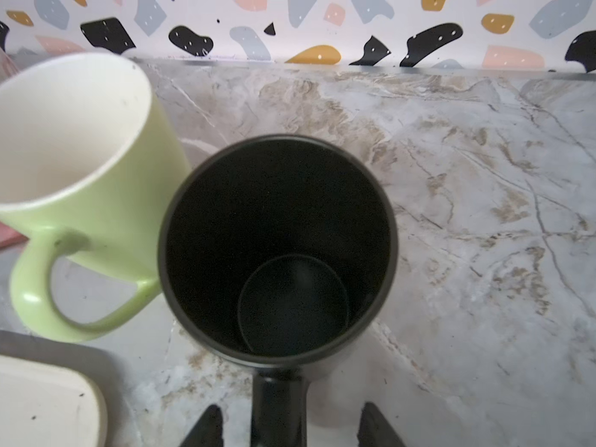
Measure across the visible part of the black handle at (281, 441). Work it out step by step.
Physical size ≈ 1.7 cm
Edge pixels: (250, 441), (306, 441)
Size in pixels = 306 − 250 = 56 px
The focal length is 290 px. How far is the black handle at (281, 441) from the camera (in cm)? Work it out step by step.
Distance from the camera = focal length × physical size / size in pixels = 290 × 1.7 / 56 = 8.8 cm
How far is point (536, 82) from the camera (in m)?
0.25
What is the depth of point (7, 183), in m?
0.12
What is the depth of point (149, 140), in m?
0.12
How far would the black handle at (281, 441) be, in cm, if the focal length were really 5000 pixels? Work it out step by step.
Distance from the camera = focal length × physical size / size in pixels = 5000 × 1.7 / 56 = 151.8 cm
